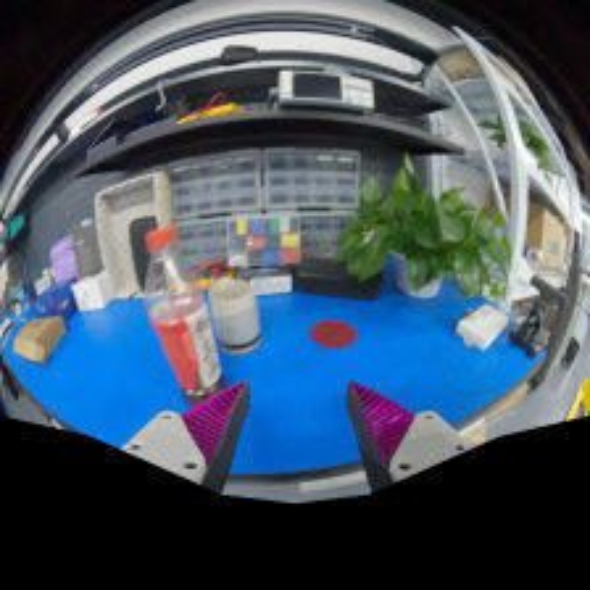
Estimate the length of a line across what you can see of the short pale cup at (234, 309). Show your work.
True size ≈ 12.2 cm
Edge pixels: (229, 279), (242, 349)
Size in the image = sqrt((242 - 229)^2 + (349 - 279)^2) = 71 px
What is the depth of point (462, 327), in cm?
37.2
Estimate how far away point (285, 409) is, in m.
0.270
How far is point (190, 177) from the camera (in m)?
0.541
